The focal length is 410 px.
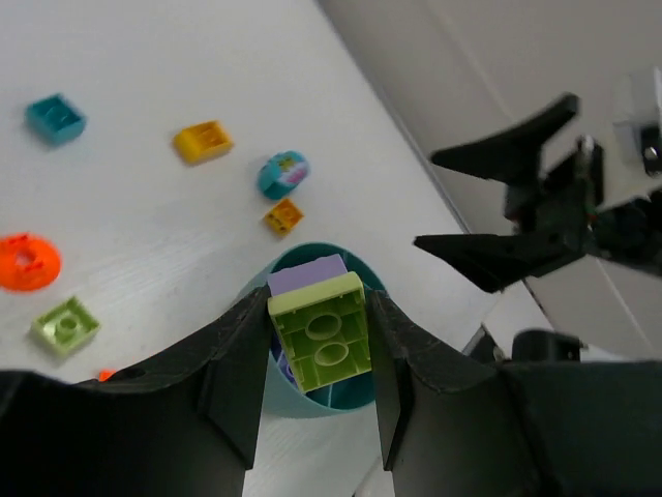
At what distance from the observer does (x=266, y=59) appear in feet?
1.922

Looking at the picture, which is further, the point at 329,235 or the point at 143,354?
the point at 329,235

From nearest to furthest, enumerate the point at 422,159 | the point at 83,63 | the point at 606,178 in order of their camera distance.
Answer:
the point at 606,178 < the point at 83,63 < the point at 422,159

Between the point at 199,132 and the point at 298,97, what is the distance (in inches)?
8.17

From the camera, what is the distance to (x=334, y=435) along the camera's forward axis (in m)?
0.410

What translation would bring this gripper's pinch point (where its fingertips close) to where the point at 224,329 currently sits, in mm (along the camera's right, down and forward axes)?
(-22, 3, -47)

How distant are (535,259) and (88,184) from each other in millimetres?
378

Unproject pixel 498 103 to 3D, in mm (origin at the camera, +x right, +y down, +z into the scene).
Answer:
(282, -260, 692)

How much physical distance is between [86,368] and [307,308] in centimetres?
25.0

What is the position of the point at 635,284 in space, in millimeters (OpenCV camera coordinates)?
(506, 50, 671)

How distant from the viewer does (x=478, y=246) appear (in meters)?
0.316

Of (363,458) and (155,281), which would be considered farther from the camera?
(363,458)

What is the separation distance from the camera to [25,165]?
335mm

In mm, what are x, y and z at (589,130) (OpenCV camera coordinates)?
(398, -192, 626)

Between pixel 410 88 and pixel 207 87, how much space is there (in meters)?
0.429

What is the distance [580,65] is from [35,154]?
0.708 meters

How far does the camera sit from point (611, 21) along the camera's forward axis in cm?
56.5

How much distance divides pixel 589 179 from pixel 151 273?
360 mm

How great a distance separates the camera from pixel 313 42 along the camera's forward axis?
68.3 centimetres

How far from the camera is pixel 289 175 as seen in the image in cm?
47.3

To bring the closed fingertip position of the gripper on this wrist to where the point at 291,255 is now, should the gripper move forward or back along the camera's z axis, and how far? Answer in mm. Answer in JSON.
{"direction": "forward", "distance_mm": 206}

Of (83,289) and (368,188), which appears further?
(368,188)

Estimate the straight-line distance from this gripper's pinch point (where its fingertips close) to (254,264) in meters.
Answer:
0.295

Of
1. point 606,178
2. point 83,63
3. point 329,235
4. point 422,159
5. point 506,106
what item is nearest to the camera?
point 606,178

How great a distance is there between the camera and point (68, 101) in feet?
1.168

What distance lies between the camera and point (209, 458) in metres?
0.073

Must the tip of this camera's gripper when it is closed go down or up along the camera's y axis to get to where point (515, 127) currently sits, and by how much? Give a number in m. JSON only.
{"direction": "up", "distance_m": 0.123}
